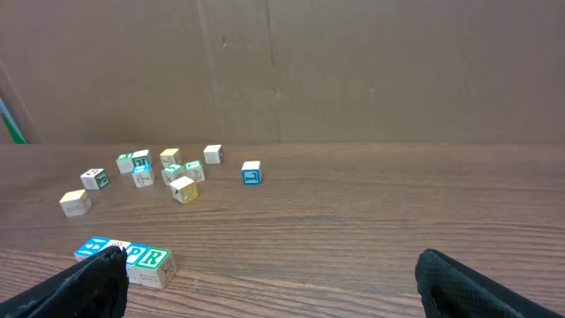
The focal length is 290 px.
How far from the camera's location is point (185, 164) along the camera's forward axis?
52.9 cm

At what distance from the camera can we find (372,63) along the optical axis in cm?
53.7

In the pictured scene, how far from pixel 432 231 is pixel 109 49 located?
75.0 cm

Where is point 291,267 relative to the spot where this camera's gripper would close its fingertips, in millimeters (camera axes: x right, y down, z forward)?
(14, 90, 232)

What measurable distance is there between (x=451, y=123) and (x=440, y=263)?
55.9 centimetres

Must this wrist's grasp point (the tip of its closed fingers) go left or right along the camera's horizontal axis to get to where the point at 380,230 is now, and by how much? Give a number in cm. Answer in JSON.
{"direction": "right", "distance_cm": 13.0}

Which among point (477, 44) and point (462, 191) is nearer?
point (462, 191)

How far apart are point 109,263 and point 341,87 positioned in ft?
1.78

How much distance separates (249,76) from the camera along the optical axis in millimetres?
606

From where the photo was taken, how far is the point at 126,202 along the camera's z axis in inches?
19.17

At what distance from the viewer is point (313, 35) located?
540mm

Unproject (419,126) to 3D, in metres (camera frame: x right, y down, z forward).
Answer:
(0.279, -0.062, 0.569)

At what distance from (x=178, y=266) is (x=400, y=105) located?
0.48m

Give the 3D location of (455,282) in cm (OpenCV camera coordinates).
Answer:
(4.7, 3.3, 7.5)

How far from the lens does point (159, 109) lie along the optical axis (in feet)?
2.31

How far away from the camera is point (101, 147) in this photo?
74.5cm

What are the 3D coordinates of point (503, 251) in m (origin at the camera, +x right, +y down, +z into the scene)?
(0.249, 0.104, 0.315)

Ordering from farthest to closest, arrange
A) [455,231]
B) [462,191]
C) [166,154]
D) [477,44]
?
1. [166,154]
2. [477,44]
3. [462,191]
4. [455,231]

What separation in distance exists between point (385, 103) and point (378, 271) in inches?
14.13

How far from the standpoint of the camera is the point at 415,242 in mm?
340

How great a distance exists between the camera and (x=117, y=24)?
2.069 ft

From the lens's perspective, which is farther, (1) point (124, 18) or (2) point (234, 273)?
(1) point (124, 18)

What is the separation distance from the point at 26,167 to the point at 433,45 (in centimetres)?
92.3

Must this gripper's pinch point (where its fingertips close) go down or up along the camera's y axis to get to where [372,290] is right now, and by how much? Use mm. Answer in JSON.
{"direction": "down", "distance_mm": 100}

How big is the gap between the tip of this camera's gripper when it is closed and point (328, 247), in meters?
0.27

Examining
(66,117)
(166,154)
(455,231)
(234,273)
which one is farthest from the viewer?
(66,117)

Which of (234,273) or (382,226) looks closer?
(234,273)
